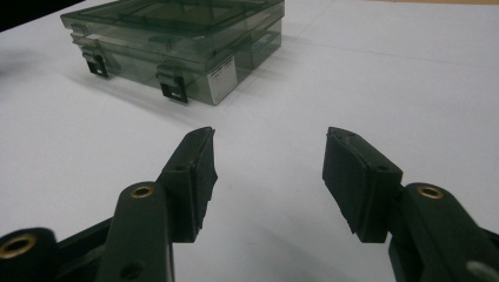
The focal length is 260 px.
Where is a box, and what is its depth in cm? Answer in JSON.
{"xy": [186, 46], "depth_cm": 18.8}
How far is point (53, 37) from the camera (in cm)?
39.9
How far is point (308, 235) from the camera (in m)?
0.133
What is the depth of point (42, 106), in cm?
25.2
